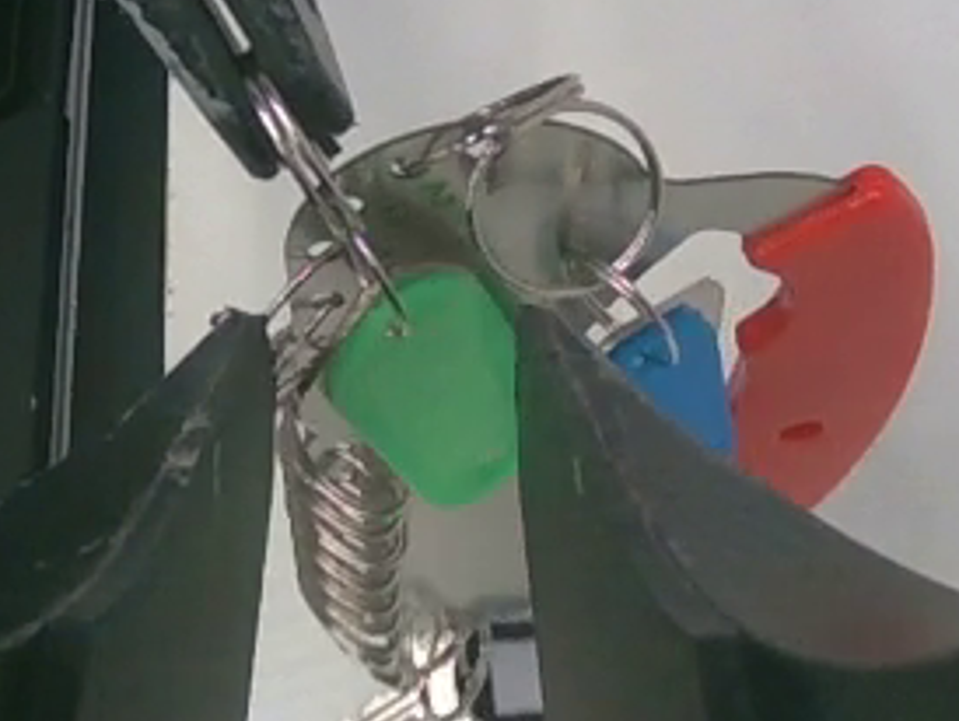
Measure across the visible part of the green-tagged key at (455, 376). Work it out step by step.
Real size ≈ 2.1 cm
Edges: (378, 449), (509, 327)
Size in pixels = √((509 - 378)² + (449 - 327)²) = 179 px
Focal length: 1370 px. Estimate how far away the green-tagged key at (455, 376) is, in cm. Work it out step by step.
Depth = focal length × real size / size in pixels = 1370 × 2.1 / 179 = 16.1 cm
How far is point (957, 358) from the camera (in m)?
0.30
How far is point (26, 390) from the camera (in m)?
0.37
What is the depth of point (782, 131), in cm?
34.7
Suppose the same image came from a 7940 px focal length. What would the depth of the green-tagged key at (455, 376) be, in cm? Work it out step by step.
Depth = focal length × real size / size in pixels = 7940 × 2.1 / 179 = 93.2 cm
